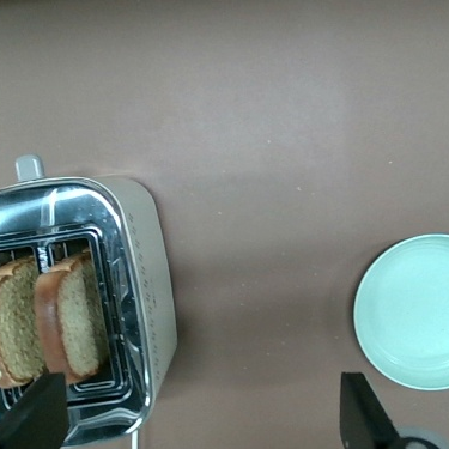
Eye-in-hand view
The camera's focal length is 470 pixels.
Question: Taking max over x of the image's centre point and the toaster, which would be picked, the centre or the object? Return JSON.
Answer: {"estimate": "the centre"}

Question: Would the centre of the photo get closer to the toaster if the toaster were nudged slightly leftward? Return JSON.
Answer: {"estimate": "no"}

